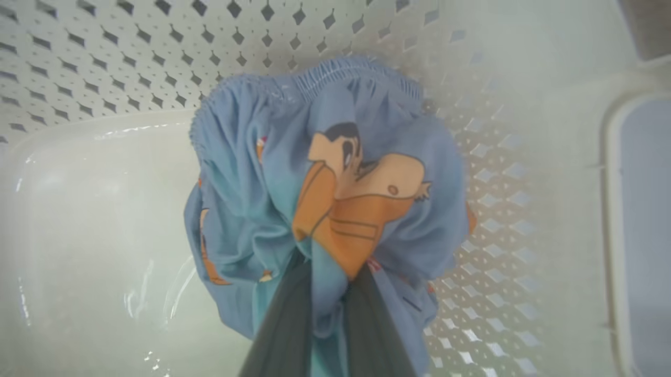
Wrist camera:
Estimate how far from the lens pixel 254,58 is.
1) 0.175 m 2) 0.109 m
2) 0.109 m
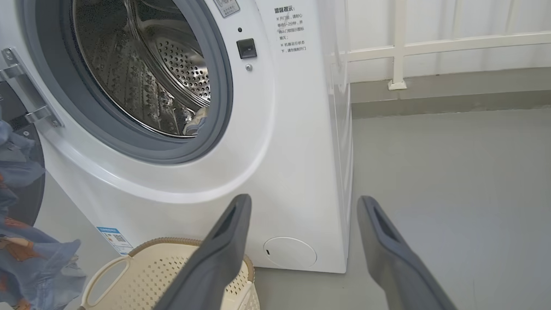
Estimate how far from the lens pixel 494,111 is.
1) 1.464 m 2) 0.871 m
2) 0.871 m
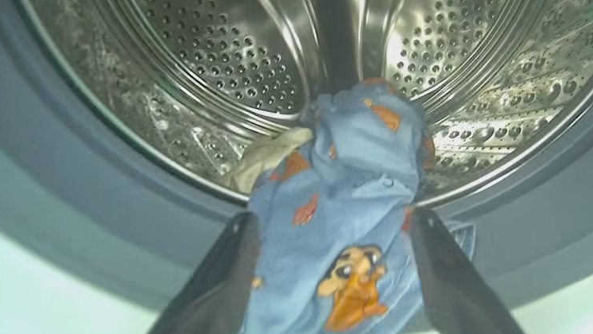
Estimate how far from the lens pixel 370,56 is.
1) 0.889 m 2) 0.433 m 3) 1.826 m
2) 0.433 m
